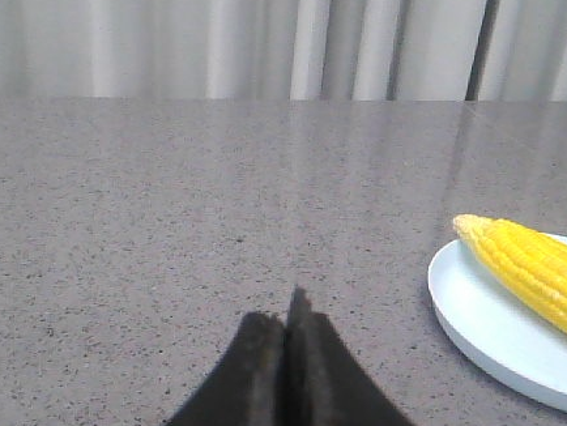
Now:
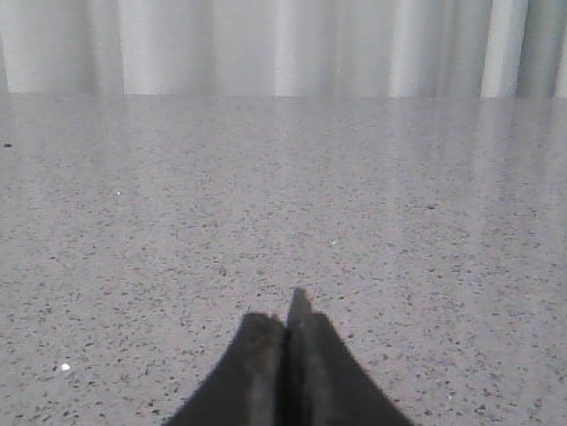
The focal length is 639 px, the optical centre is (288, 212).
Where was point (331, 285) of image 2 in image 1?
[148, 338]
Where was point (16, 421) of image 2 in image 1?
out of view
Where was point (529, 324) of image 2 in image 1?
hidden
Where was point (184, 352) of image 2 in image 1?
out of view
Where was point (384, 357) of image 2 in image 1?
hidden
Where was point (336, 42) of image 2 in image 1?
[153, 44]
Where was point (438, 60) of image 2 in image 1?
[251, 64]
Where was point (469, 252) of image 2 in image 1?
[267, 291]
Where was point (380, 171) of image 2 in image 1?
[195, 198]
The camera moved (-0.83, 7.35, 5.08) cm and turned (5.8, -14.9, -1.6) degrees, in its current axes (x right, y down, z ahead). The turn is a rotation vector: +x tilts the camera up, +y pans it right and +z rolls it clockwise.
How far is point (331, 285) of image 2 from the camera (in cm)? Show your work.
In image 1: (148, 338)
Lens distortion: small
Corrected for the turn = (148, 338) rotated by (-5.8, 14.9, 1.6) degrees = (311, 402)
Disparity in y = 402 − 285 = 117 px
Pixels from centre = 402 − 212 = 190 px
Depth = (focal length × move down − pixels from centre × move ahead) / disparity = (639 × 7.35 − 190 × 5.08) / 117 = (4696.65 − 965.2) / 117 = 3731.45 / 117 = 31.9 cm
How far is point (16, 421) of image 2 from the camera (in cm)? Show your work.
In image 1: out of view, so can't triangulate
Estimated depth ≈ 23.1 cm
